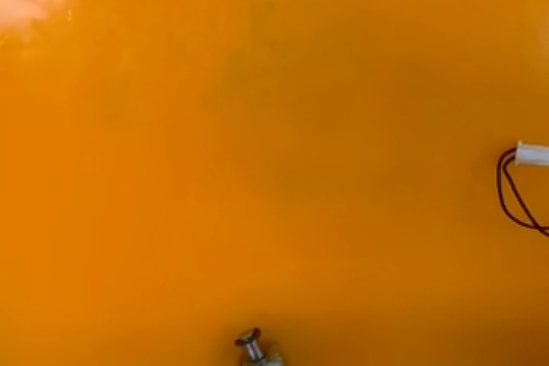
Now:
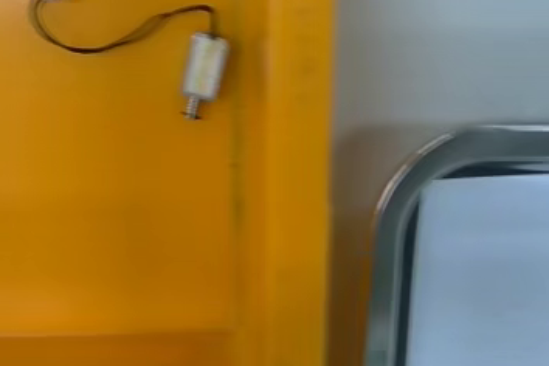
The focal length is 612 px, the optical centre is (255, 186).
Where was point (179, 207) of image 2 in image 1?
out of view
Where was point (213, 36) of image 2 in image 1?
out of view
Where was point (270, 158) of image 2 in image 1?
out of view
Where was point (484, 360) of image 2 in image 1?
out of view
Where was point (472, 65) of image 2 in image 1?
out of view
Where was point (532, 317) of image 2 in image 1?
out of view
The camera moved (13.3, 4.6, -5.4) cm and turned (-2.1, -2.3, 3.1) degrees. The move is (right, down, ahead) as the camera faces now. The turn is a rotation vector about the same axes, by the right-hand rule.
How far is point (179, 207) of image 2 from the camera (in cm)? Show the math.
Same point in image 1: out of view, so can't triangulate
Depth by eye ≈ 22.4 cm
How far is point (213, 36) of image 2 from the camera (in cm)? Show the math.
Same point in image 1: out of view, so can't triangulate
Depth by eye ≈ 20.7 cm
